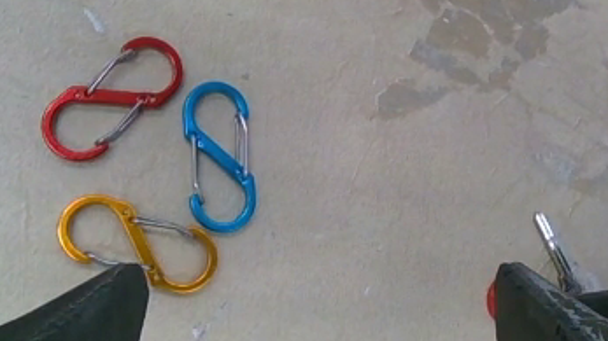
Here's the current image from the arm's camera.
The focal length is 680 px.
> Which vertical direction in the frame gets the red clip at [114, 97] over to the orange clip at [137, 243]?
down
> So in this frame, is the red clip at [114, 97] off to the left or the right of the gripper?
left
> Seen in the photo, is the red clip at [114, 97] positioned left or right of the blue clip at [219, 156]?
left
> Looking across the image horizontally, which side of the orange clip at [137, 243] are the gripper fingers on?
right
